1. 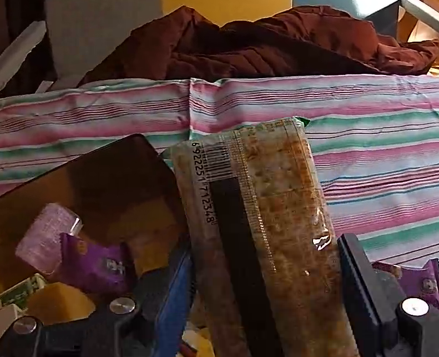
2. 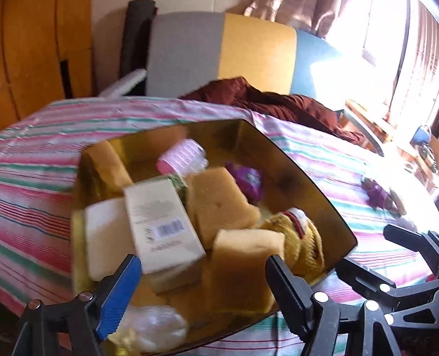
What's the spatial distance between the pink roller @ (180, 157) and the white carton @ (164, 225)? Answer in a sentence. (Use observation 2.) That's roughly 13.3cm.
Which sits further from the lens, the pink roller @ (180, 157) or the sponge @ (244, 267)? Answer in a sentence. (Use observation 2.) The pink roller is further.
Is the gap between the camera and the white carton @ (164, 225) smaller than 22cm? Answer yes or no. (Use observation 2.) Yes
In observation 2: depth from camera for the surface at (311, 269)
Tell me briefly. 16.4cm.
